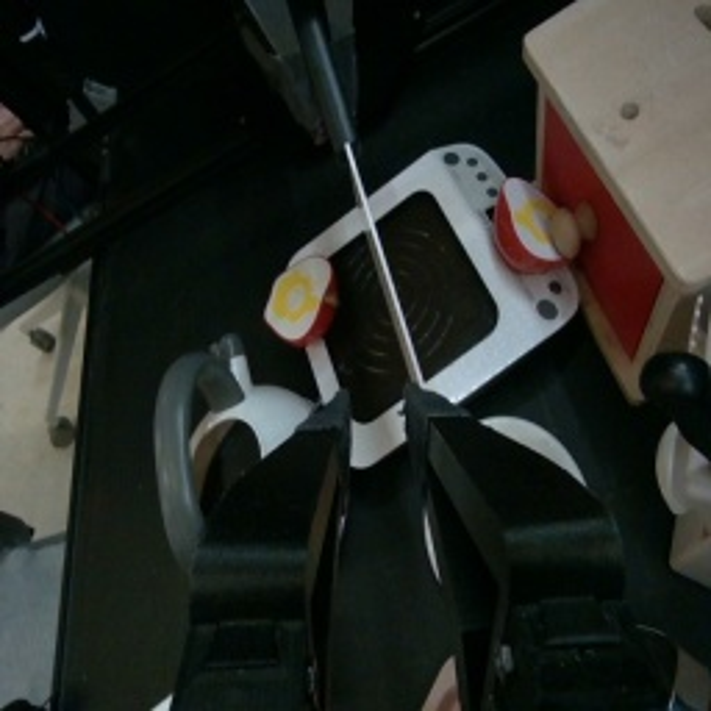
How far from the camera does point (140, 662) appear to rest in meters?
0.30

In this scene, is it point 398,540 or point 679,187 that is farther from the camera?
point 398,540

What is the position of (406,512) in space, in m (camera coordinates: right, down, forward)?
(0.033, 0.075, 0.280)

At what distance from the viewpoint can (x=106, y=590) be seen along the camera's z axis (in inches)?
12.97

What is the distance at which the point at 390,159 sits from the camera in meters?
0.37

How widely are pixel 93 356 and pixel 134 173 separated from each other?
0.595ft

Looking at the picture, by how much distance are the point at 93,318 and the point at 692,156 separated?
486mm

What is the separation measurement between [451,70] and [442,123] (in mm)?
50

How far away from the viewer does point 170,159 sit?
0.49 m

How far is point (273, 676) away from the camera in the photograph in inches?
2.62

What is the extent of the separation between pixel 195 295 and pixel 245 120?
154 millimetres

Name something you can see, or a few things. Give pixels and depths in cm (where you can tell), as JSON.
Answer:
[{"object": "white toy stove", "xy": [420, 265], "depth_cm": 30.2}, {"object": "white kettle", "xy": [223, 417]}, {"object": "cleaver", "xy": [376, 251]}]

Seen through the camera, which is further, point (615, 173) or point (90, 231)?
point (90, 231)

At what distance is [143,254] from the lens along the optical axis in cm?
45.3

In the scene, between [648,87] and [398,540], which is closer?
[648,87]

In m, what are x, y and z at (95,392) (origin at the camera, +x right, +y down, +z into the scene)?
(-0.243, 0.025, 0.405)

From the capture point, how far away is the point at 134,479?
356 mm

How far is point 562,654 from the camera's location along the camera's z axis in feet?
0.22
